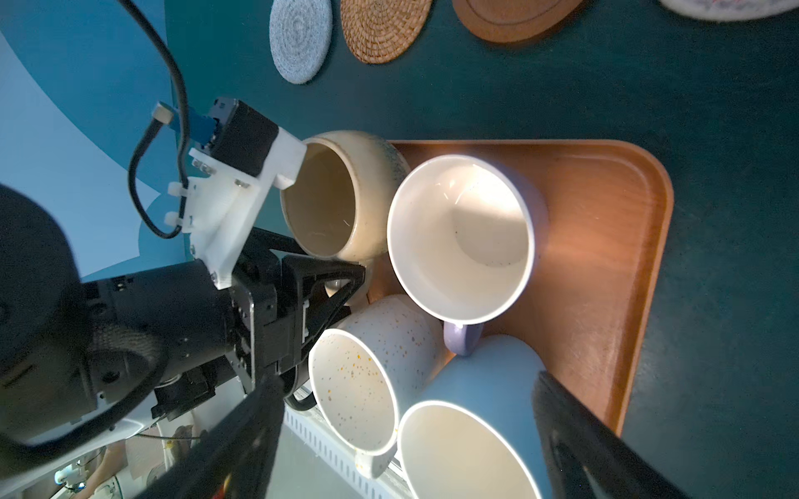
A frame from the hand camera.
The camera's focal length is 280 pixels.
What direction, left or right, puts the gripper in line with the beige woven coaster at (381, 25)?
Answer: Left.
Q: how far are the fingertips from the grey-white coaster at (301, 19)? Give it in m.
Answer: 0.366m.
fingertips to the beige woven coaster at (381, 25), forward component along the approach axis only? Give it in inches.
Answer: 9.8in.
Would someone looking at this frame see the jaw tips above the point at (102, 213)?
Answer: No.
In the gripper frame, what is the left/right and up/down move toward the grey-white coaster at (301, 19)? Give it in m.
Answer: Left by 0.108m / up by 0.143m.
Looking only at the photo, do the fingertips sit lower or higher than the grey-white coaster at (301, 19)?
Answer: Lower.
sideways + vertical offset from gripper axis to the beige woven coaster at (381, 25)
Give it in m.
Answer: Left by 0.015m / up by 0.129m.
